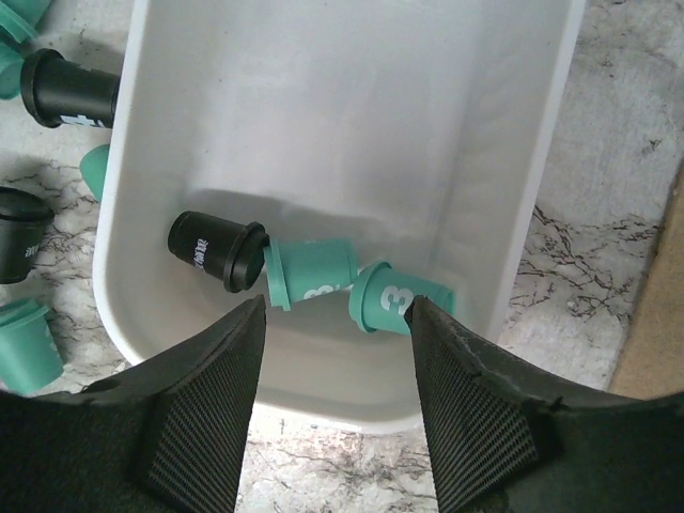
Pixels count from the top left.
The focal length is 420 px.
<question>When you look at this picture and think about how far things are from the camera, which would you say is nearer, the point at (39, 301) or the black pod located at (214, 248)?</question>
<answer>Looks like the black pod located at (214, 248).</answer>
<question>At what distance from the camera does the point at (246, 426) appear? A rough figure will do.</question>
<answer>I'd say 119 mm.</answer>
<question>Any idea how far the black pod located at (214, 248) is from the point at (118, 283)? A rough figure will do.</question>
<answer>Estimated: 43 mm.</answer>
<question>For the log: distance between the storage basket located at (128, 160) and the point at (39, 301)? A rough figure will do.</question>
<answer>I'd say 126 mm.</answer>
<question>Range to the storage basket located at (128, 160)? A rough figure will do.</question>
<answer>About 164 mm.</answer>
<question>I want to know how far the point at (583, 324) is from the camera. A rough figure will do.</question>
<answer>Its depth is about 232 mm.</answer>
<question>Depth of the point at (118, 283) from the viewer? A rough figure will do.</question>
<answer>It's roughly 170 mm from the lens.</answer>
